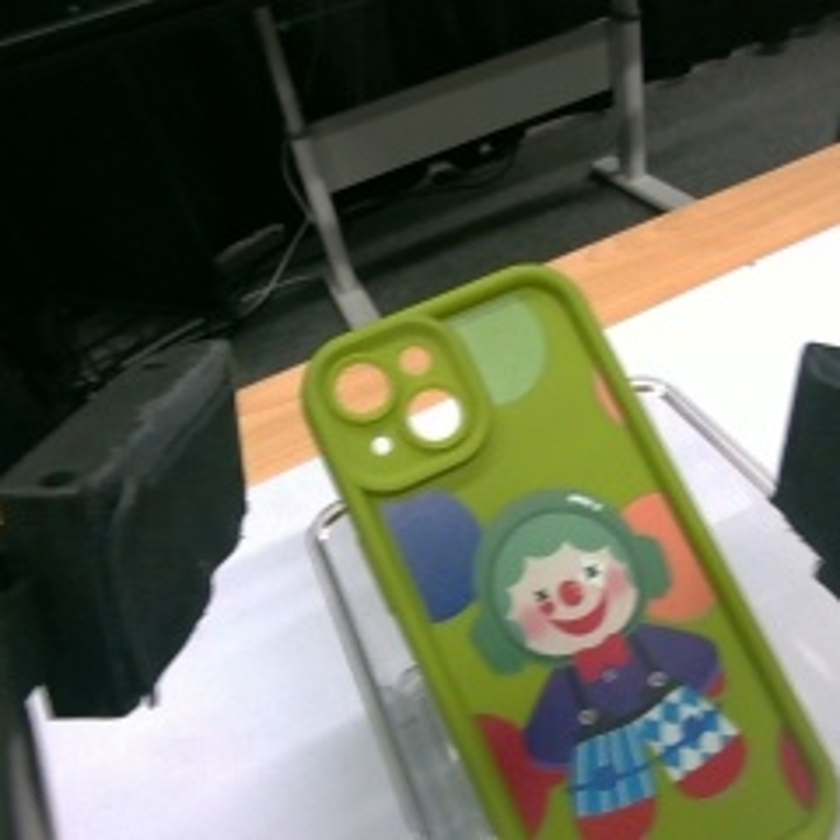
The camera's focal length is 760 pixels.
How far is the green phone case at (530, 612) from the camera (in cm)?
17.6
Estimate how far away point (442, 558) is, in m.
0.176
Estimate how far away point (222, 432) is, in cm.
9.9
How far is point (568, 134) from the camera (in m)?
2.142
